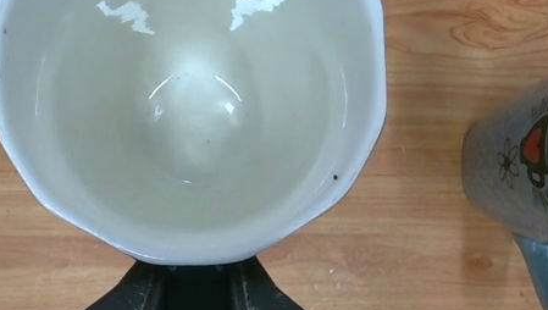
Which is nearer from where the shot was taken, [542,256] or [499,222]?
[542,256]

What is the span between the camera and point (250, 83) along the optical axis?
4.88 inches

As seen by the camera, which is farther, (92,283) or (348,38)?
(92,283)

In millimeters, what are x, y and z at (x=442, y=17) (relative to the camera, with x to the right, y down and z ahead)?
(70, -57, 239)

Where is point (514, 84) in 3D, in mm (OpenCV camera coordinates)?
(100, -29, 241)

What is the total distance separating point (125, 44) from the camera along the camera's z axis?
0.410 ft

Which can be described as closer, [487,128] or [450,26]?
[487,128]

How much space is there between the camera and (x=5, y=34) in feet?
0.34

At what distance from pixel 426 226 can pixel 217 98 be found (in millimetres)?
137

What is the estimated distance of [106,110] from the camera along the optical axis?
0.401 feet

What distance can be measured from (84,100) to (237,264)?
5.2 cm

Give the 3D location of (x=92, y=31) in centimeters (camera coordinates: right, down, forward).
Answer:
(-4.2, -2.9, 12.0)

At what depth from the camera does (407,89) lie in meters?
0.23

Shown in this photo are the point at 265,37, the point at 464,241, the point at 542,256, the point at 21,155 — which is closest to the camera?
the point at 21,155

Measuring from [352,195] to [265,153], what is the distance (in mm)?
112

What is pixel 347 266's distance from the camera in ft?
0.74

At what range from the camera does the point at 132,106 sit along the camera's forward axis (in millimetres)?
128

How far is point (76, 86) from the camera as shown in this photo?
0.383 ft

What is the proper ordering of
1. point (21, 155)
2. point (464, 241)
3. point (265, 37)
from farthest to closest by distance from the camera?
point (464, 241) → point (265, 37) → point (21, 155)

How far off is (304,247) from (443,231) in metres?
0.06

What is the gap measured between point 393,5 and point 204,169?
14.4cm

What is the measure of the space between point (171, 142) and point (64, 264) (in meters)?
0.11

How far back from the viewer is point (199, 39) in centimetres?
12.6
